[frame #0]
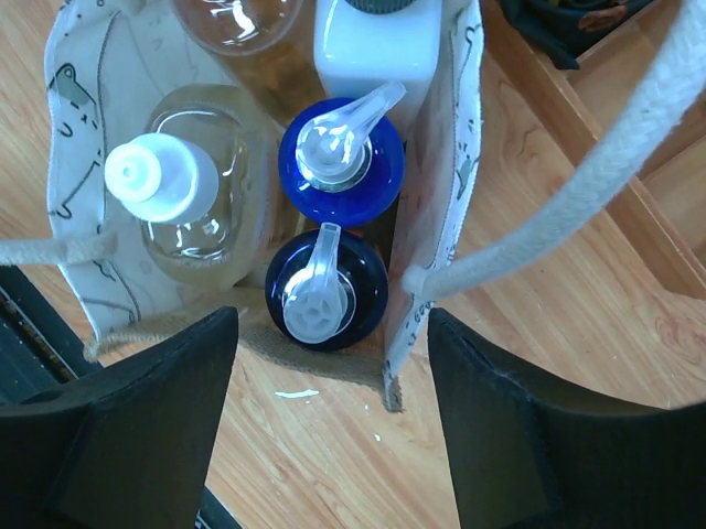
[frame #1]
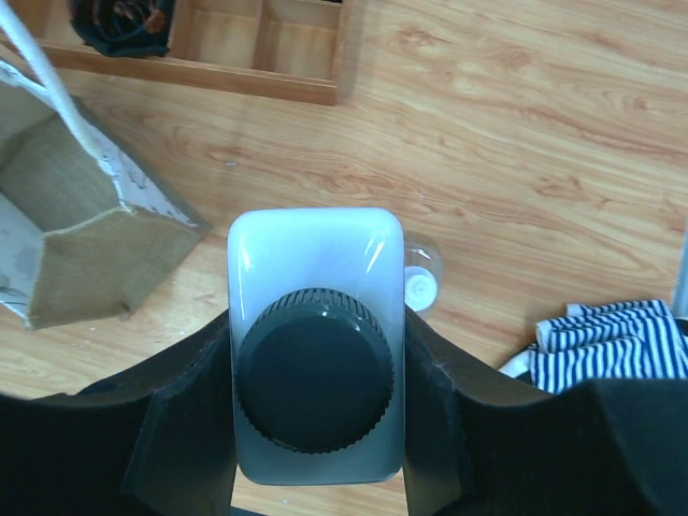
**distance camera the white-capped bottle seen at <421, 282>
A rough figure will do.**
27 cm

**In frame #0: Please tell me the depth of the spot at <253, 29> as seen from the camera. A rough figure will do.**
15 cm

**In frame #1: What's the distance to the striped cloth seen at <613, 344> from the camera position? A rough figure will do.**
41 cm

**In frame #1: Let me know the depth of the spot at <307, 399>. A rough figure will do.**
9 cm

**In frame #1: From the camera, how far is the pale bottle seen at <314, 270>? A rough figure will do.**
10 cm

